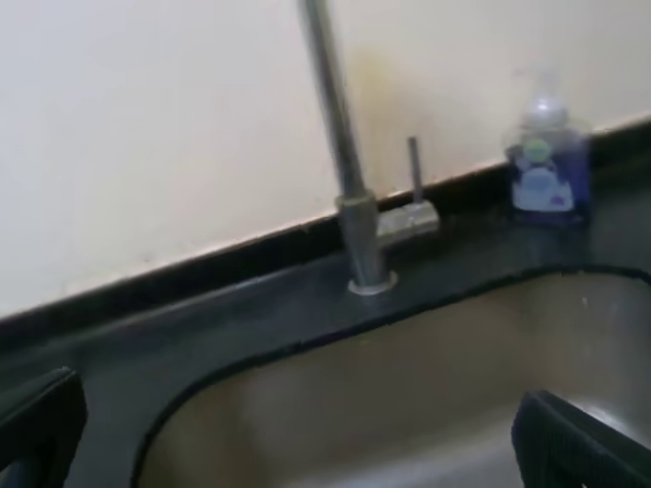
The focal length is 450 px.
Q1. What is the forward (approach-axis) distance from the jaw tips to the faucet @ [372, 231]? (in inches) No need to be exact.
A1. about 11 inches

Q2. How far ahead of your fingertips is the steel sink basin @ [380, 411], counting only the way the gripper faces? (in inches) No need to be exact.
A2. about 9 inches

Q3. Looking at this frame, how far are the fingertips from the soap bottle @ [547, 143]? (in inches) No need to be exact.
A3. about 17 inches

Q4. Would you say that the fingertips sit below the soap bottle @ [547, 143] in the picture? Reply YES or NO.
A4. YES

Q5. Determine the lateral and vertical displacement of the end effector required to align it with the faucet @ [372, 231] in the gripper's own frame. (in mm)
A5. 60 millimetres right, 101 millimetres down

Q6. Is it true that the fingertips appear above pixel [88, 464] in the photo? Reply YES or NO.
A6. YES

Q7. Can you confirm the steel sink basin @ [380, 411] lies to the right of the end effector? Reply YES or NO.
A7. YES

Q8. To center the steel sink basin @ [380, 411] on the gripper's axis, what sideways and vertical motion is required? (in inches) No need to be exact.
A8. 3 inches right, 10 inches down

